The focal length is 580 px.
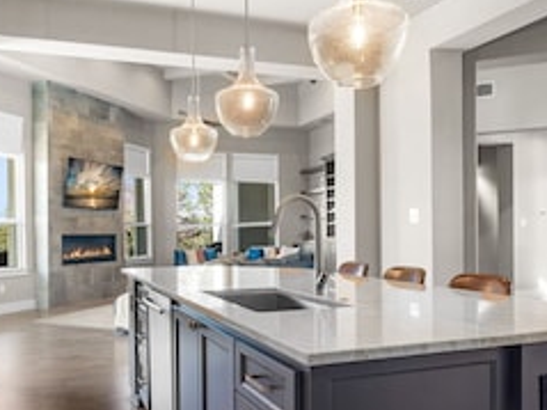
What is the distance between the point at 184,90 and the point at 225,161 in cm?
161

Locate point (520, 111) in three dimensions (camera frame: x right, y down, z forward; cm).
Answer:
(292, -110, 741)

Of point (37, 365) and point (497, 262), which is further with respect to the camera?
point (497, 262)

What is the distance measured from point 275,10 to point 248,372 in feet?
12.6

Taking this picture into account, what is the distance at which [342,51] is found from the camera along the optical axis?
246 centimetres

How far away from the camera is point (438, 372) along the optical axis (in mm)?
1479

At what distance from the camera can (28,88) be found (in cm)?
780

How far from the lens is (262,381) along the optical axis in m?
1.54

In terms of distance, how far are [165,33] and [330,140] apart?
253 inches

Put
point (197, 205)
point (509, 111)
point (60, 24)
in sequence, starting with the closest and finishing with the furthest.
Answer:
1. point (60, 24)
2. point (509, 111)
3. point (197, 205)

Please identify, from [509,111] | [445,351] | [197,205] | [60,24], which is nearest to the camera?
[445,351]

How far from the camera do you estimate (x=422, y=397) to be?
4.79ft

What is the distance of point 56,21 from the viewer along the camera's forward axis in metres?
4.34

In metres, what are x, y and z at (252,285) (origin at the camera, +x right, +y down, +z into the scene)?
(-0.11, 0.37, 2.65)

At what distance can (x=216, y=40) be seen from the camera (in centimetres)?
498

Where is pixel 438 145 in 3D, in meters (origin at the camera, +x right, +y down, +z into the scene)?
(1.26, -0.45, 4.76)

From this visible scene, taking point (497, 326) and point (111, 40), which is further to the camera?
point (111, 40)

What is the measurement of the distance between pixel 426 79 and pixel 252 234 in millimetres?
6775

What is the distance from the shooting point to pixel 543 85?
731 cm

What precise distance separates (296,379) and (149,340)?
1.88 metres

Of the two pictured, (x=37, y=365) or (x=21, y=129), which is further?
(x=21, y=129)

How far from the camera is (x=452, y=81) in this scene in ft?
16.0

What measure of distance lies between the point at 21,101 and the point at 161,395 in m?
6.14
